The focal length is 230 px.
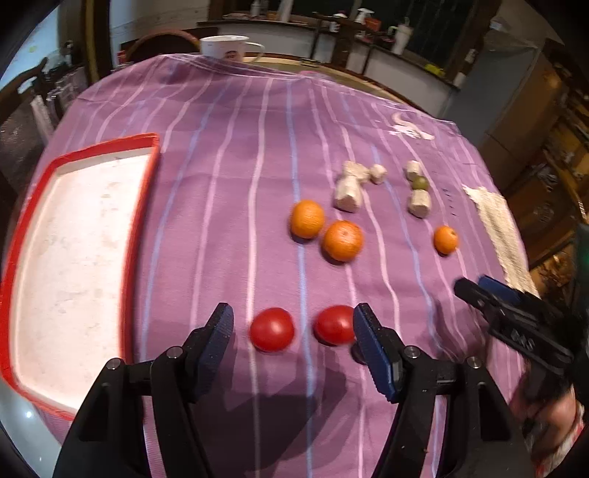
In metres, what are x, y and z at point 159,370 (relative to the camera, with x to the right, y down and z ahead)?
(-0.047, 0.044, 0.061)

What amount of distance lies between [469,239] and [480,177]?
0.28 metres

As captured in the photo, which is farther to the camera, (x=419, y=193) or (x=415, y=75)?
(x=415, y=75)

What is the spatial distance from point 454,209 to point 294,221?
10.78 inches

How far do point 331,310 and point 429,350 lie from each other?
0.12 m

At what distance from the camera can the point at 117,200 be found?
18.7 centimetres

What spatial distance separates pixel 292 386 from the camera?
14.3 centimetres

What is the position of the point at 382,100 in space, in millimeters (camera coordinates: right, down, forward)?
(231, -379, 462)

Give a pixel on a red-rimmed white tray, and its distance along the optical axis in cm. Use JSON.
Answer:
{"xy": [143, 191], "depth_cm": 16.8}

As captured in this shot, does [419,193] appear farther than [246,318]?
Yes

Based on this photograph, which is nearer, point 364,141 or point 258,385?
point 258,385

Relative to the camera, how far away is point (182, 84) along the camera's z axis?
1.054 feet

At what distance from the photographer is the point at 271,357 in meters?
0.15

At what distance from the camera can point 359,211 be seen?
23.9 centimetres

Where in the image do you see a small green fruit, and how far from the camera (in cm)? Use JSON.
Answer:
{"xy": [420, 182], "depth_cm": 27.4}

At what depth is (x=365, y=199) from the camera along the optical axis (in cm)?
25.2

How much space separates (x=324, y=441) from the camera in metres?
0.12

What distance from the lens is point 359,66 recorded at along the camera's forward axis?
1.09 metres

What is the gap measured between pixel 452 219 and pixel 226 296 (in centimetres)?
32.0
